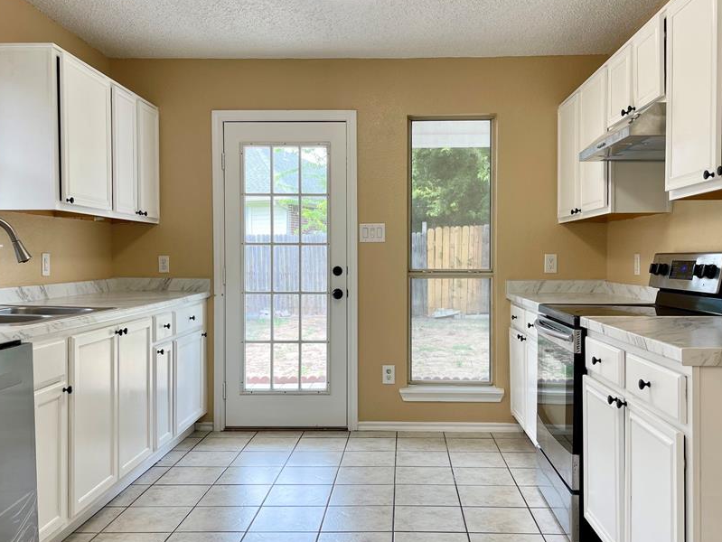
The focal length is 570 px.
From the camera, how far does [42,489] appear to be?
6.97 ft

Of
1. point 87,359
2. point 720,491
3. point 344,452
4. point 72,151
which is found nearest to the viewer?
point 720,491

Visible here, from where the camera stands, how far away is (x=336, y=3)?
2.98m

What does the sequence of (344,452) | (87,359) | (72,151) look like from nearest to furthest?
(87,359) < (72,151) < (344,452)

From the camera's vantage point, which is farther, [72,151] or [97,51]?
[97,51]

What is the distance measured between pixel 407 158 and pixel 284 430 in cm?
202

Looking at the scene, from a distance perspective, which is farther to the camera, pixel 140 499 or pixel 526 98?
pixel 526 98

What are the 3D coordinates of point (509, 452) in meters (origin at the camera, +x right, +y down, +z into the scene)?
(0.89, 1.09, 3.41)

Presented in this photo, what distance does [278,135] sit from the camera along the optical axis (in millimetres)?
3845

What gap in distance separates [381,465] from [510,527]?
0.93m

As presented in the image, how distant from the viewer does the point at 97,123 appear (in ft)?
10.2

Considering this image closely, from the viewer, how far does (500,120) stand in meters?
3.76

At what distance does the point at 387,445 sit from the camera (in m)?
3.55

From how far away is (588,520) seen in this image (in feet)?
7.33

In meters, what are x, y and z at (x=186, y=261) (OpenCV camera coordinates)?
(-1.19, -0.07, 3.94)

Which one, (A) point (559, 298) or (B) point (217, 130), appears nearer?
(A) point (559, 298)

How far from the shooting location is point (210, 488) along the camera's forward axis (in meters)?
2.93

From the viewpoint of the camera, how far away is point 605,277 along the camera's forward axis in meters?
3.75

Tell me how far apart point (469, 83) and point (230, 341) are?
2.36m

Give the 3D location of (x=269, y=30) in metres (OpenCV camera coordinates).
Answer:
(-0.53, -1.42, 3.36)

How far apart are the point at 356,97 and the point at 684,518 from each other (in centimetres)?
308

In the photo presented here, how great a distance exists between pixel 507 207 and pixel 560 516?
1.99 m

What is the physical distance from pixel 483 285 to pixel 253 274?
5.16 feet
